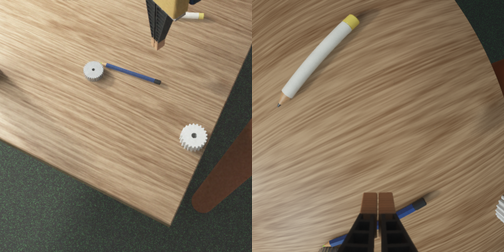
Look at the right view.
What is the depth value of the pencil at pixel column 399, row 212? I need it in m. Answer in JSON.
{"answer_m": 0.152}
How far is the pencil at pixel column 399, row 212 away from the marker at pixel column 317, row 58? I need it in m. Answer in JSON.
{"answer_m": 0.163}
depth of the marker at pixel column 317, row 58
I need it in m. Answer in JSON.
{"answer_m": 0.133}
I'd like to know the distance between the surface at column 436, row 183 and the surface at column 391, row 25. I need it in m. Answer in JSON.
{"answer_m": 0.160}
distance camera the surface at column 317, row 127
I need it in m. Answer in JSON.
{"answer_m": 0.150}
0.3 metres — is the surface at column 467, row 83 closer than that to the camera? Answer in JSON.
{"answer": true}
